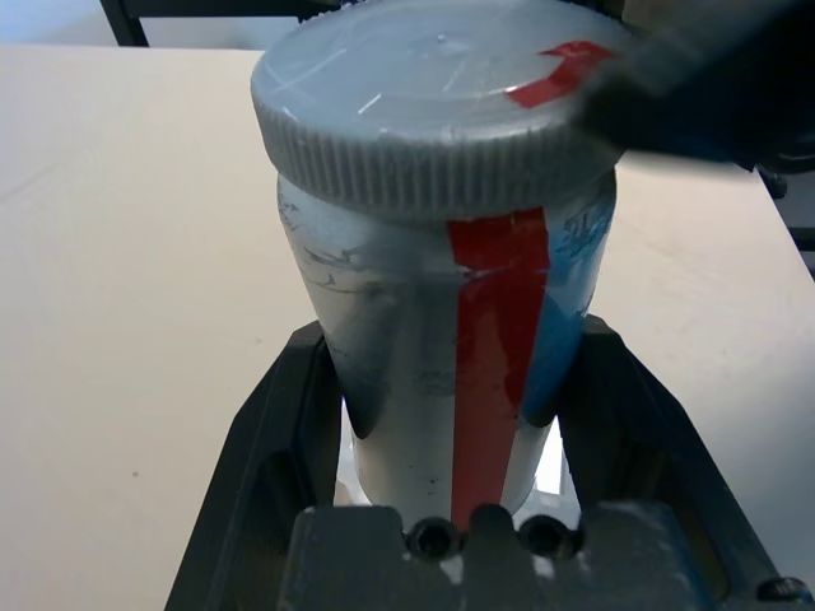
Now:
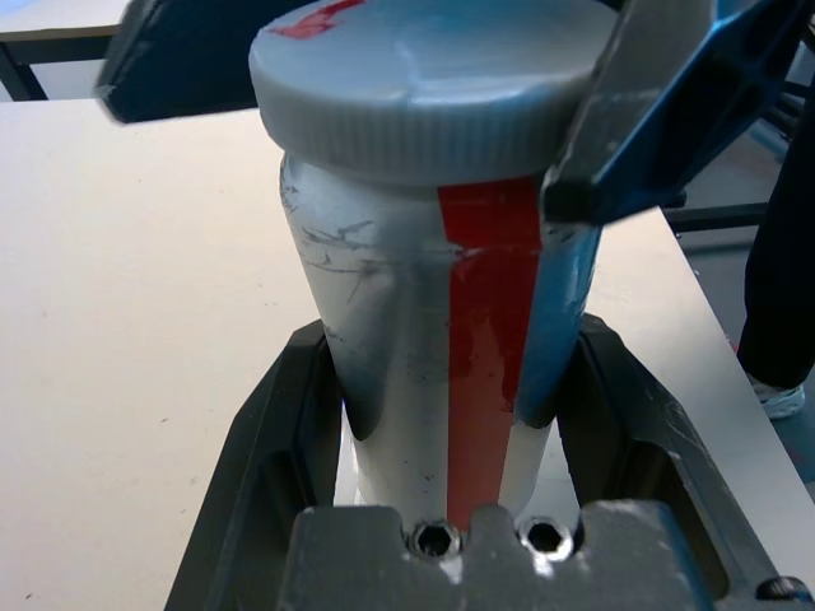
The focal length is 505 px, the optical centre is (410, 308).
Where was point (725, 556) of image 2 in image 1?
on the gripper
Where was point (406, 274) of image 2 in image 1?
moved
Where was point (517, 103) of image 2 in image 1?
moved
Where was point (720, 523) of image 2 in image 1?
on the gripper
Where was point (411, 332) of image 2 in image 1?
moved
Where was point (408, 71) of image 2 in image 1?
moved
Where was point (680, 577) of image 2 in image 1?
on the gripper
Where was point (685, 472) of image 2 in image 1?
on the gripper
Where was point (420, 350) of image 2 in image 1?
moved
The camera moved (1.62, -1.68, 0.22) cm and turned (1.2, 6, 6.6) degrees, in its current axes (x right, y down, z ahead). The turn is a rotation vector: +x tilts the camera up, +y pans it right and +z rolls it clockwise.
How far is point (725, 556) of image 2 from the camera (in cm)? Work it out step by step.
In image 1: it moves with the camera, so can't triangulate
Estimated depth ≈ 6.7 cm
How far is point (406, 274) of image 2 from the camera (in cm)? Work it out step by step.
In image 1: it moved, so can't triangulate
Estimated depth ≈ 7.4 cm
